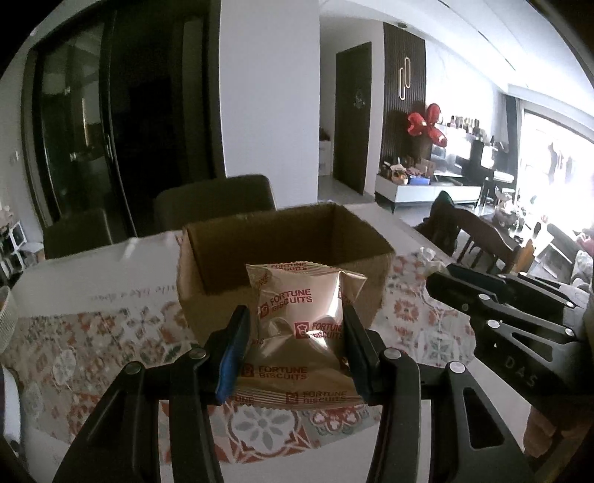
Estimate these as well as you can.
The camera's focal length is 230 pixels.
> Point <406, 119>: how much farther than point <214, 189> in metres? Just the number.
1.48
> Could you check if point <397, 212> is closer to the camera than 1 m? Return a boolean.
False
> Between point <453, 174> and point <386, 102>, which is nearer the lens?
point <386, 102>
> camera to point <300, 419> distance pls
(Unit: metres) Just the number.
0.22
